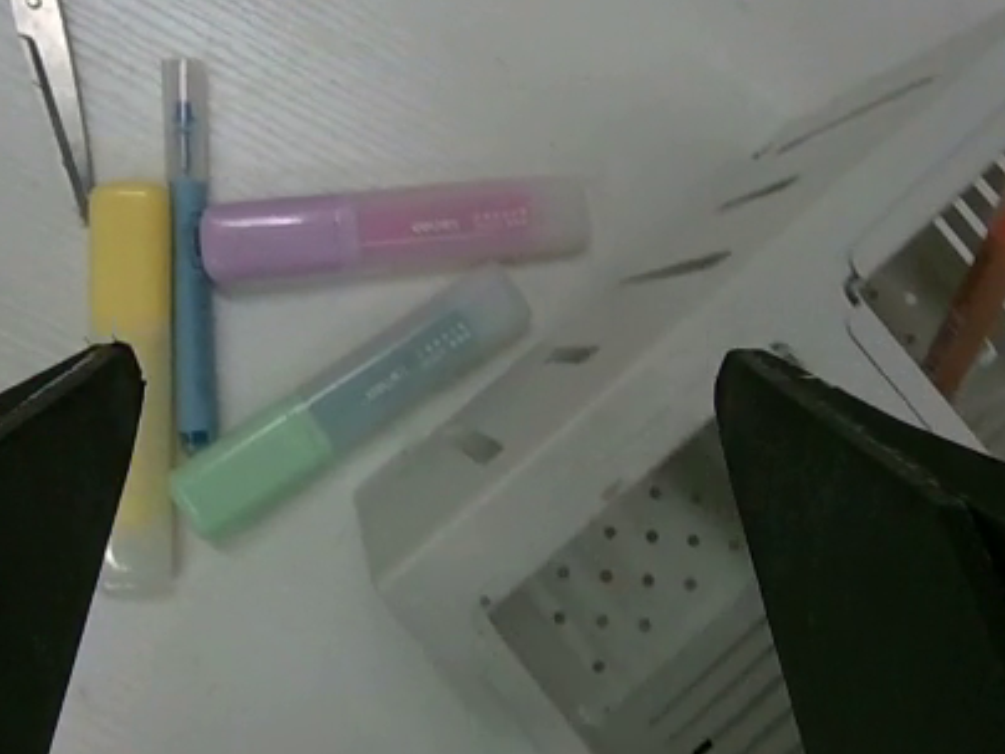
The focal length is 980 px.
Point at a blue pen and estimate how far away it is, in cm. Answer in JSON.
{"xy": [190, 262], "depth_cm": 29.1}
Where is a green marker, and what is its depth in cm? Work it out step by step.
Pixel: (344, 404)
Edge pixels: (185, 517), (517, 294)
Span in the image = sqrt((517 - 185)^2 + (517 - 294)^2) = 400 px
Real span ≈ 11.6 cm
Distance from the camera = focal length * real span / span in the image = 980 * 11.6 / 400 = 28.4 cm
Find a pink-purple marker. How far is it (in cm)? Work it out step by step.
Pixel: (391, 235)
Edge pixels: (201, 248), (585, 216)
Span in the image = sqrt((585 - 201)^2 + (248 - 216)^2) = 385 px
Real span ≈ 11.7 cm
Distance from the camera = focal length * real span / span in the image = 980 * 11.7 / 385 = 29.8 cm
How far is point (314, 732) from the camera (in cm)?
28.6
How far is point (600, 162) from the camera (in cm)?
31.8
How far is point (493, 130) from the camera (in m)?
0.316
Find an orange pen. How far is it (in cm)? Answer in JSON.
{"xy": [996, 262], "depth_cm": 23.0}
